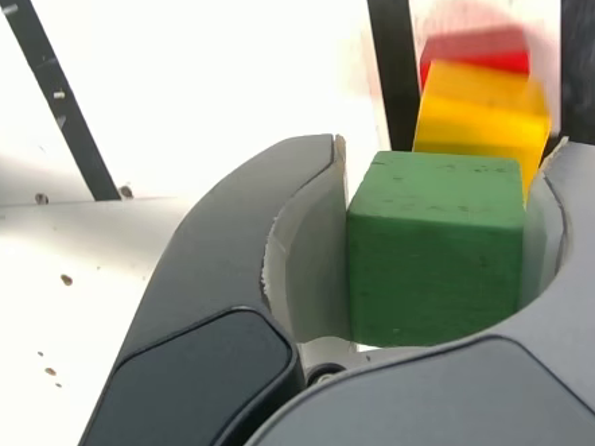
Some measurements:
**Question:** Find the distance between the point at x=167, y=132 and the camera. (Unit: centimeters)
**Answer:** 29.2

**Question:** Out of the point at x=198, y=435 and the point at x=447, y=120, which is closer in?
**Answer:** point at x=198, y=435

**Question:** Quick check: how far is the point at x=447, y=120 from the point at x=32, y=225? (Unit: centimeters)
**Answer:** 30.2

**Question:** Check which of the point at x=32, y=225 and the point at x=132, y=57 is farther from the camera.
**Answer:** point at x=32, y=225

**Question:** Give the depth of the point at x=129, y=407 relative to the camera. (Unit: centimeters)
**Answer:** 6.8

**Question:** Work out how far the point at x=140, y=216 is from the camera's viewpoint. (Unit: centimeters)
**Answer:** 33.3

